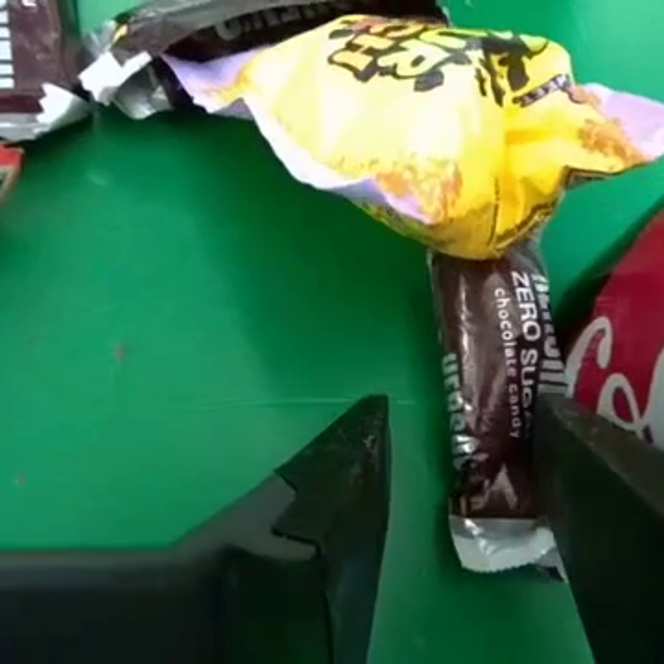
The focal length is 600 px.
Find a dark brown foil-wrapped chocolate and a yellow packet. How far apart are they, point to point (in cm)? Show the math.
Dark brown foil-wrapped chocolate: at (502, 358), depth: about 10.2 cm
Yellow packet: at (425, 117), depth: about 9.2 cm
Offset across the image: about 4.0 cm
Depth offset = 10.2 - 9.2 = 1.0 cm
Straight-line distance = sqrt(offset across the image^2 + depth offset^2) = sqrt(4.0^2 + 1.0^2) = 4.1 cm
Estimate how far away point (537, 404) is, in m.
0.10
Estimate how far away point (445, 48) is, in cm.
9.8
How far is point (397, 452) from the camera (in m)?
0.11
